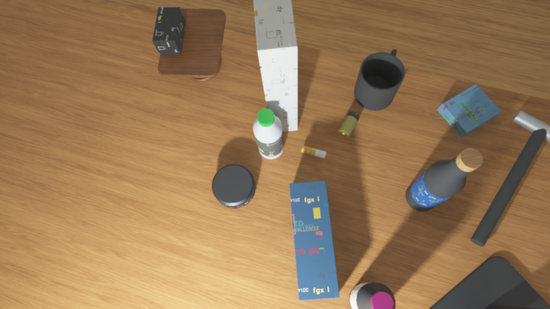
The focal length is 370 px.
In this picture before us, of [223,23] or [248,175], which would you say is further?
[223,23]

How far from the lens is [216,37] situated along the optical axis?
785 mm

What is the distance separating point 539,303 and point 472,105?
15.14 inches

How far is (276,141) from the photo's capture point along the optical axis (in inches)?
27.74

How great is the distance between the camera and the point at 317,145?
78.9cm

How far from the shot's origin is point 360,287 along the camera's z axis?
0.611 metres

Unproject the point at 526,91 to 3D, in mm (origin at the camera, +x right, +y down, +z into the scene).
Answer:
(1110, -277, 1650)

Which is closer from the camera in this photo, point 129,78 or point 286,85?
point 286,85

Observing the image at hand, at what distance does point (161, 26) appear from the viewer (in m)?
0.745

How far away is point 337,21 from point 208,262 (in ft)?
4.841

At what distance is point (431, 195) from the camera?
631 mm

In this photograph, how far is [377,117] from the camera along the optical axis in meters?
0.803

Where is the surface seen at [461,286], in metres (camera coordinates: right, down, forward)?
(0.334, 0.236, 0.671)

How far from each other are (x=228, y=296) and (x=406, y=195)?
0.393 m

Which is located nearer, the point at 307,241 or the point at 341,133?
the point at 307,241

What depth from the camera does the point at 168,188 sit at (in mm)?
775

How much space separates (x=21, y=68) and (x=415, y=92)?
0.921m
